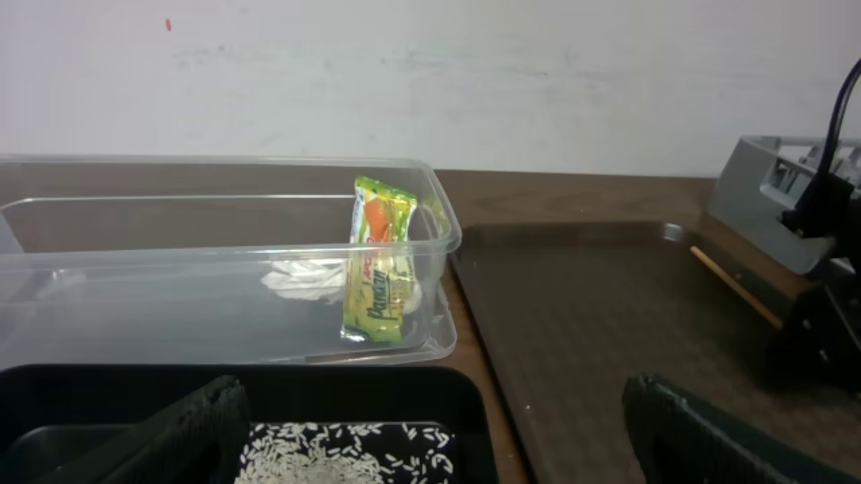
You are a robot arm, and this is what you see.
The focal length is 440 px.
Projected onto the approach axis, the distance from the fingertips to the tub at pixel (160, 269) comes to 13.4 cm.
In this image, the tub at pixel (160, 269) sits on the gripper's left.
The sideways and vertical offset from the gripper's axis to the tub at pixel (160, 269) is 14.8 cm to the left and 4.5 cm down.
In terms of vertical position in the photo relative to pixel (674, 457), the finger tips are further up.
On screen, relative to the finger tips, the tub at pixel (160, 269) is higher.
